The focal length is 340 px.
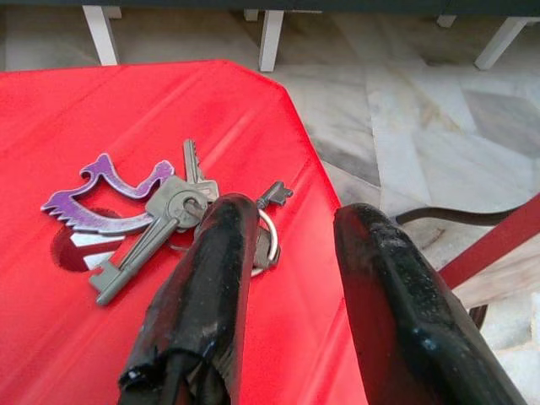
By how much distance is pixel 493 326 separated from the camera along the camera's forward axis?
0.669 m

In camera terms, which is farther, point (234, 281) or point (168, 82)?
point (168, 82)

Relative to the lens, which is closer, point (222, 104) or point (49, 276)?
point (49, 276)

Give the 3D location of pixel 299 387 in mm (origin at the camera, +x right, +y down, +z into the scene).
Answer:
(13, 80, 142)

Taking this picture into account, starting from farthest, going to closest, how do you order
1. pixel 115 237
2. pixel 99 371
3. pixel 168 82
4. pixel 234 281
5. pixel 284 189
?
1. pixel 168 82
2. pixel 284 189
3. pixel 115 237
4. pixel 99 371
5. pixel 234 281

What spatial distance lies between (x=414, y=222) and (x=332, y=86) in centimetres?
44.8

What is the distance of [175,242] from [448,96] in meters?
1.085

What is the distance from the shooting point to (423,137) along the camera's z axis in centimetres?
90.3

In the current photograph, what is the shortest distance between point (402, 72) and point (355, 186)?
48.9cm

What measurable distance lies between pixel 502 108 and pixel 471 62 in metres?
0.217

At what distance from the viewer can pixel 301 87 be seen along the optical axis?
93.1 centimetres

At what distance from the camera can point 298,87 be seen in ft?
3.048

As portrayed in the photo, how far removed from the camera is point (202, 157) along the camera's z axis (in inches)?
8.37

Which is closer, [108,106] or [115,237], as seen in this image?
[115,237]

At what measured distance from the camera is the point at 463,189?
2.716 ft

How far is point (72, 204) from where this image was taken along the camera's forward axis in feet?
0.563

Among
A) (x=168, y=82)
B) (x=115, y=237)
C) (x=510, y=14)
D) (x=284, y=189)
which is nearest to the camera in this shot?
(x=115, y=237)

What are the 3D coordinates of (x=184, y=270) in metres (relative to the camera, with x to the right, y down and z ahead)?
(-0.016, 0.013, 0.063)

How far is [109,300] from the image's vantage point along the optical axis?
0.147m

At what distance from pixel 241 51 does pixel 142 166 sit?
880 mm

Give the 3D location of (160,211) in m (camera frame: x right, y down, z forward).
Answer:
(-0.054, 0.006, 0.166)

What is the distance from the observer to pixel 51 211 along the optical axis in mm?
171

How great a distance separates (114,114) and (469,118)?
1034 mm
